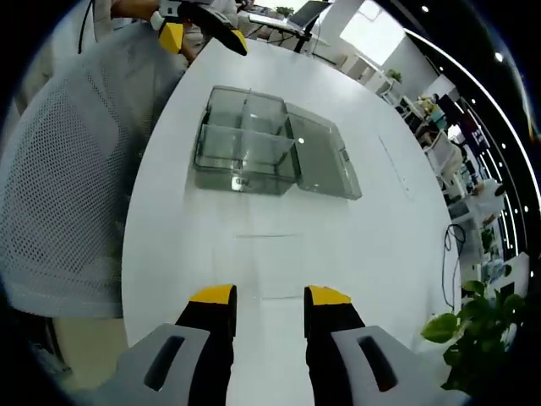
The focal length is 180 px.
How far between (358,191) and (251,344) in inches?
9.94

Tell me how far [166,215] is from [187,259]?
0.05 metres

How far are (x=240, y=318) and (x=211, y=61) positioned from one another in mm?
545

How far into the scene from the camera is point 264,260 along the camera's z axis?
193 mm

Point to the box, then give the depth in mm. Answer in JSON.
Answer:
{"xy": [254, 148], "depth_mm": 216}

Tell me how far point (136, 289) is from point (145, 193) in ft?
0.36

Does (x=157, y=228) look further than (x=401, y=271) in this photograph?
No

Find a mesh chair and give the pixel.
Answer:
(76, 169)

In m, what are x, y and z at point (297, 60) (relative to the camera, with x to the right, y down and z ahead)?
(0.108, -0.586, 0.534)

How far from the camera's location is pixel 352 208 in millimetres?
276

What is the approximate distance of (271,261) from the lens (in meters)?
0.20

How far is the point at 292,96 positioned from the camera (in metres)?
0.36

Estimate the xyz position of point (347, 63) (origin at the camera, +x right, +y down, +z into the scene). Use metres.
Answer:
(1.857, -3.477, 2.977)

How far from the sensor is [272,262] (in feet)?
0.64

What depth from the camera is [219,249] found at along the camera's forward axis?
0.593 ft

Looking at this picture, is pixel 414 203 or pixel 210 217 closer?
pixel 210 217

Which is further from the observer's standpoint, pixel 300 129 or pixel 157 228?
pixel 300 129

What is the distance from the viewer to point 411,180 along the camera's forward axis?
445 millimetres

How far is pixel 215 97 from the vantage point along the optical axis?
23.1 centimetres
